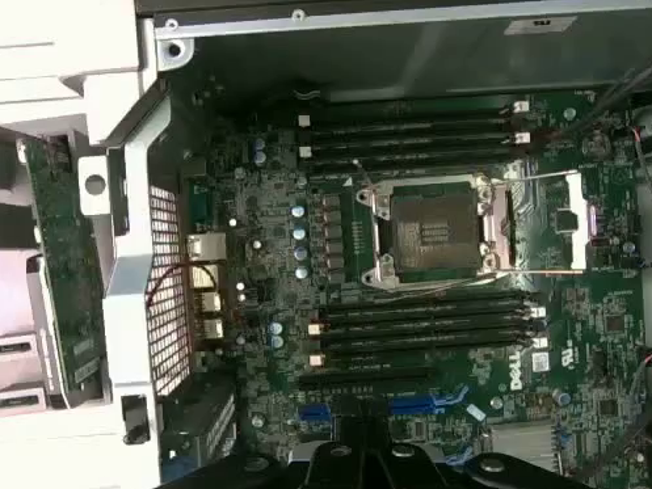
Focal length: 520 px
**Question:** Please tell me the depth of the processor socket as seen from the camera. (Unit: cm) Answer in JSON.
**Answer:** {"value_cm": 35.3}

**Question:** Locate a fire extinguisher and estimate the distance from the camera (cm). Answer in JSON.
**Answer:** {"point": null, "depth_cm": null}

**Question:** Point to the green motherboard, then give the depth in cm. Answer in JSON.
**Answer:** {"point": [567, 324], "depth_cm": 35.5}

